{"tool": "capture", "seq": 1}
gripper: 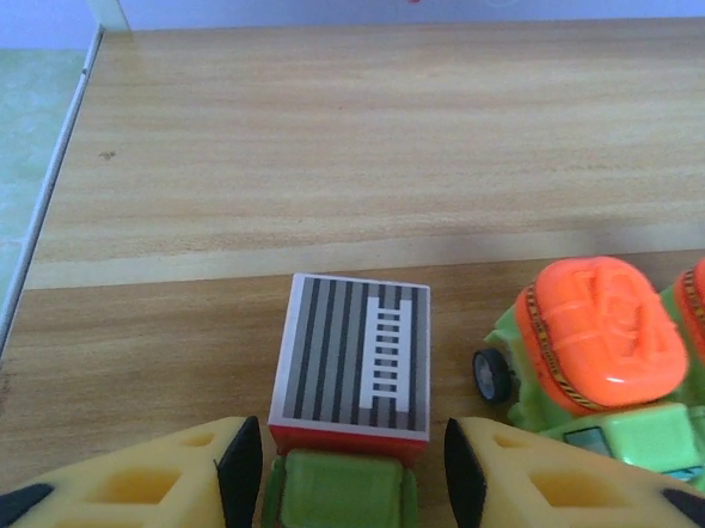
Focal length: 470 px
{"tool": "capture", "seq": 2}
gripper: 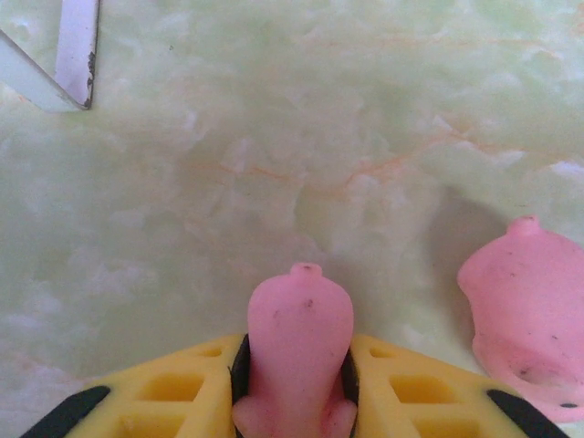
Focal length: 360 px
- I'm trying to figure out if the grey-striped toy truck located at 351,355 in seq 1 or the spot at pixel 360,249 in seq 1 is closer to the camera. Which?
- The grey-striped toy truck located at 351,355 in seq 1.
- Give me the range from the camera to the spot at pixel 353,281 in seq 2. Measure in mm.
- I'd estimate 105 mm.
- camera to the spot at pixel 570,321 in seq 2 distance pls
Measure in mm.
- Depth: 80 mm.
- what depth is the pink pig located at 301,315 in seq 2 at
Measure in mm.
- 79 mm or so.
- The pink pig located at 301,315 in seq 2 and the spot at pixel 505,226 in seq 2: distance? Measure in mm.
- Around 72 mm, point to point.
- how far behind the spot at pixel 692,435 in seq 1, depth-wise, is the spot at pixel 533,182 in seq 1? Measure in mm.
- Something like 70 mm.
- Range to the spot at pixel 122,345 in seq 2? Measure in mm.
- Depth: 101 mm.
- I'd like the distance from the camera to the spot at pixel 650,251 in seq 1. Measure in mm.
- The depth is 139 mm.
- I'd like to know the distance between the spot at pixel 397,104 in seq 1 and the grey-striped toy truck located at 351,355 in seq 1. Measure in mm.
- The distance is about 115 mm.
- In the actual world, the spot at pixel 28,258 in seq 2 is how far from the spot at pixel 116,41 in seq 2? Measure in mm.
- Just about 77 mm.
